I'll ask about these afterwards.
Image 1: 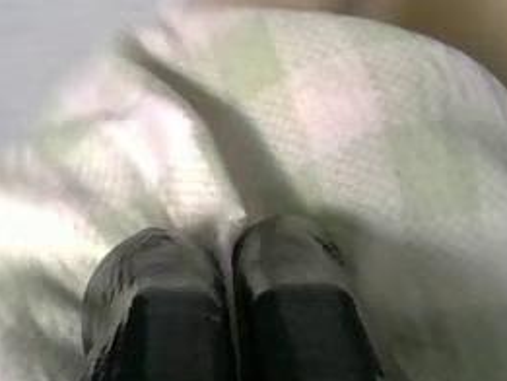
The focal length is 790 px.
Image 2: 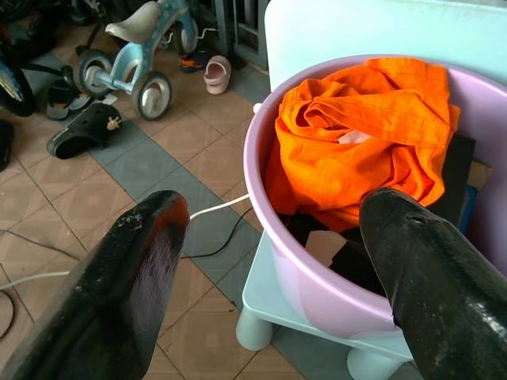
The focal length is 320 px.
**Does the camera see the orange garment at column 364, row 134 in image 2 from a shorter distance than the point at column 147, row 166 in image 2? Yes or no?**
Yes.

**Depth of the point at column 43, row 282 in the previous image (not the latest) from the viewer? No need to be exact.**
~100 mm.

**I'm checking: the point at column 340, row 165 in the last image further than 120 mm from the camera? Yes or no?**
Yes.

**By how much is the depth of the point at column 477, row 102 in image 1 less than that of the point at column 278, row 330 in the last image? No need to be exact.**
649 mm.

